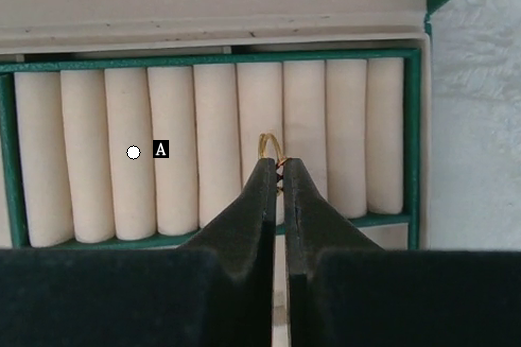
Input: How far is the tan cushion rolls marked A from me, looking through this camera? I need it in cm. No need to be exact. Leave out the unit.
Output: 16
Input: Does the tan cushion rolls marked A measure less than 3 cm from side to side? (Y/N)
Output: Y
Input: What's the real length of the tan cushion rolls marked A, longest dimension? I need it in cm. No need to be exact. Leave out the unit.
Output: 6
